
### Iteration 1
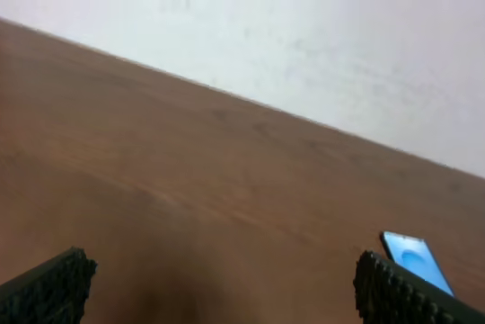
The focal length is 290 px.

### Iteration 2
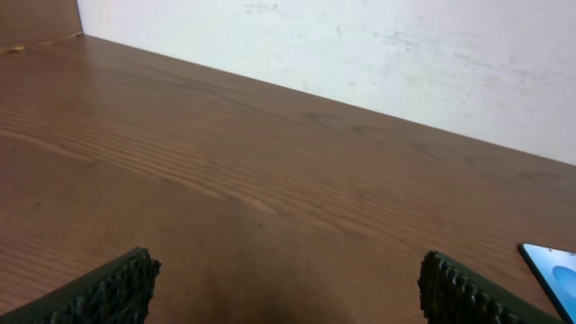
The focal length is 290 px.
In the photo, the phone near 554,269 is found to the right of the gripper.
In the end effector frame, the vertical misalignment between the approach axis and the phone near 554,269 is 0.18 meters down.
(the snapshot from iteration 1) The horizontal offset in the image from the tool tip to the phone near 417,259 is 0.27 meters right.
